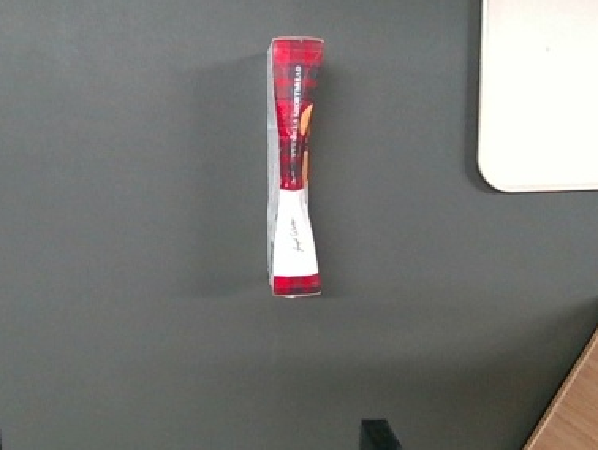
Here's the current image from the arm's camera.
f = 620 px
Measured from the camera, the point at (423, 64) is 0.603 m away.
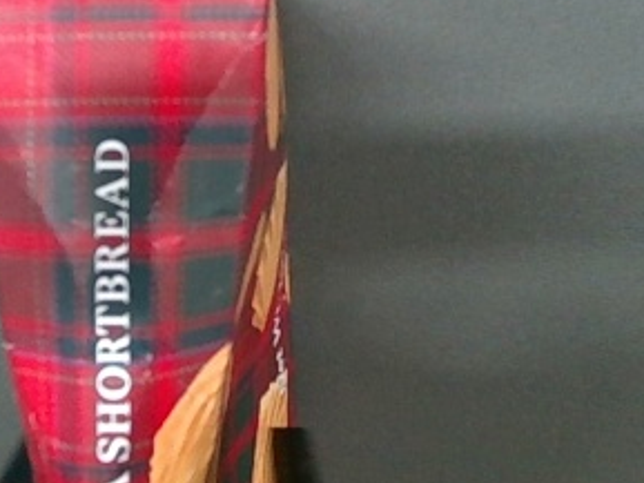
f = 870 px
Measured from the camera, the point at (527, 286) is 0.224 m away.
